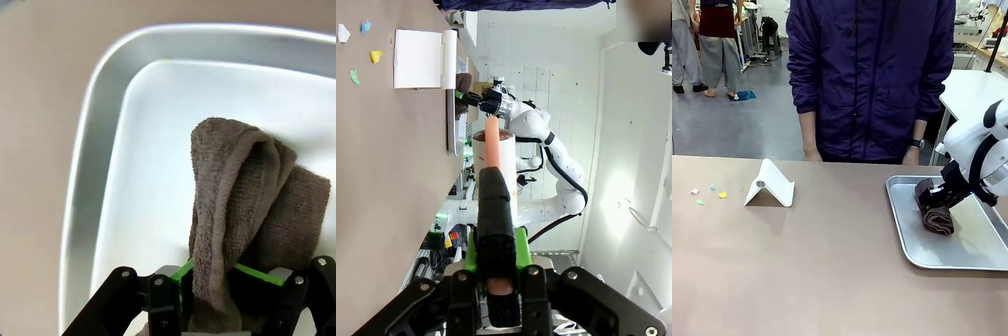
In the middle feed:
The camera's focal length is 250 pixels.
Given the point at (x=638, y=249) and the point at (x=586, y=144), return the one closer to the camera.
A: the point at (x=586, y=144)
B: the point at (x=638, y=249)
B
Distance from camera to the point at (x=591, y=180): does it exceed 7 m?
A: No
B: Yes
A
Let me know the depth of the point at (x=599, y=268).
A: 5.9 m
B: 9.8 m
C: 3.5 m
C
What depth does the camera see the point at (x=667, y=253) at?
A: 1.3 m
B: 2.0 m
B
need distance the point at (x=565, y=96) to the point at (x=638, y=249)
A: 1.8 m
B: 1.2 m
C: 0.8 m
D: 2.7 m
D
